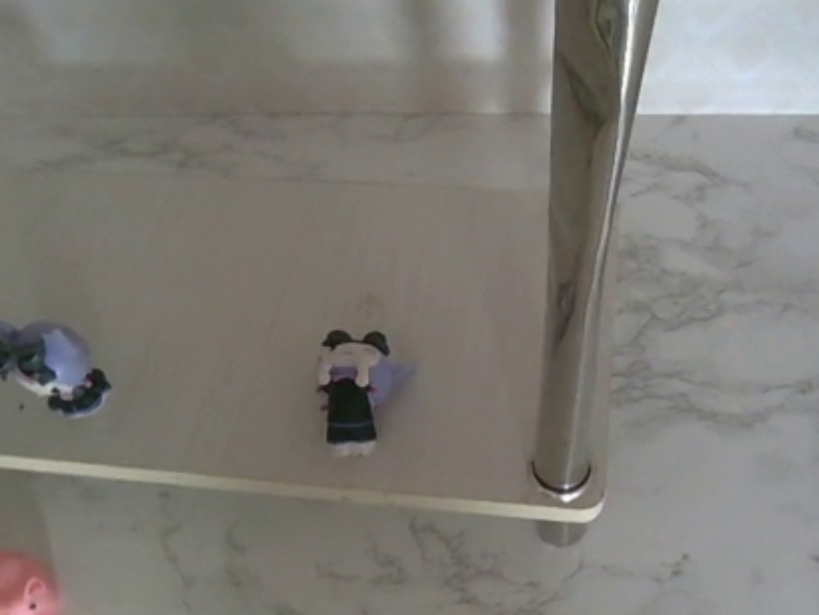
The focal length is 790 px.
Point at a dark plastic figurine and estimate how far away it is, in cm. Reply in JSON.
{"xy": [45, 355], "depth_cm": 35.7}
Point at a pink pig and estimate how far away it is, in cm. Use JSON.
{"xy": [23, 601], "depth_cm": 39.4}
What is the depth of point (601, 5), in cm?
16.0
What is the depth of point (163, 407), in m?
0.400
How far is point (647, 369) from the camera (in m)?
0.469
